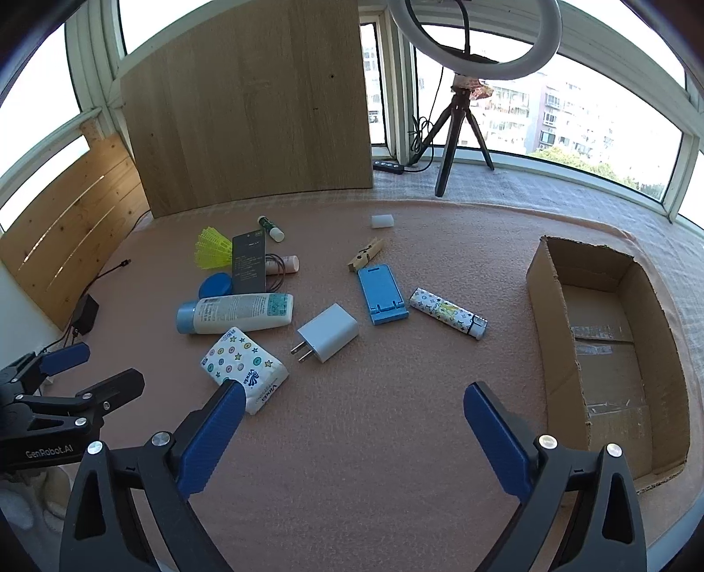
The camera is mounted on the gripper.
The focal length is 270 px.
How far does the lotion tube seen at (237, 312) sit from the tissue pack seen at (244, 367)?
2.7 inches

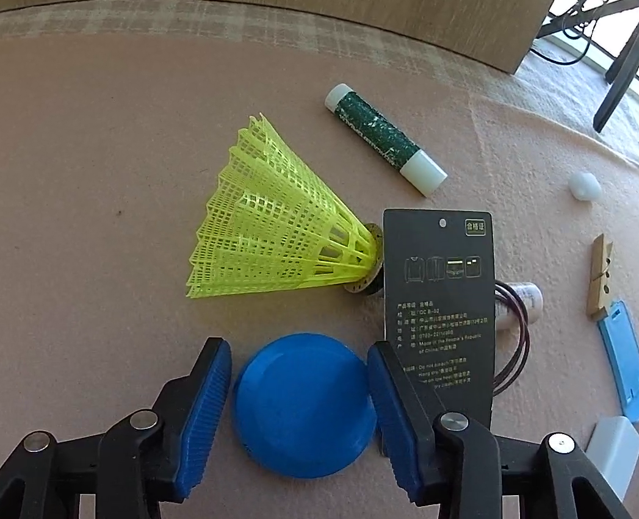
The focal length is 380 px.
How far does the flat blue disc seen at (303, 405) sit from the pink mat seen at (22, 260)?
4.8 inches

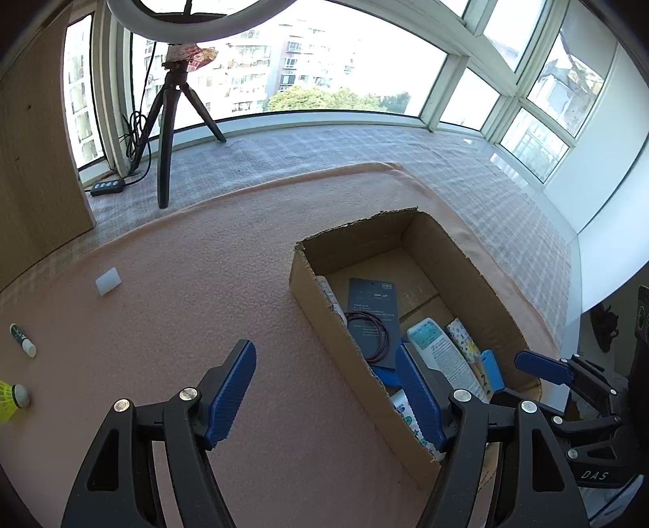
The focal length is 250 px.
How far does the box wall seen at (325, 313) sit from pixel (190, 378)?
5.0 inches

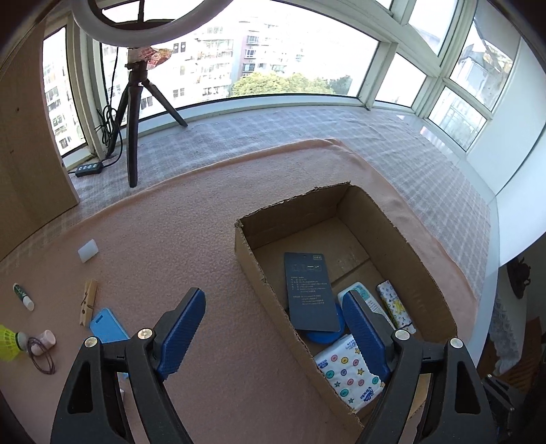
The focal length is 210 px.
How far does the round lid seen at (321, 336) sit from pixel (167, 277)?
6.9 inches

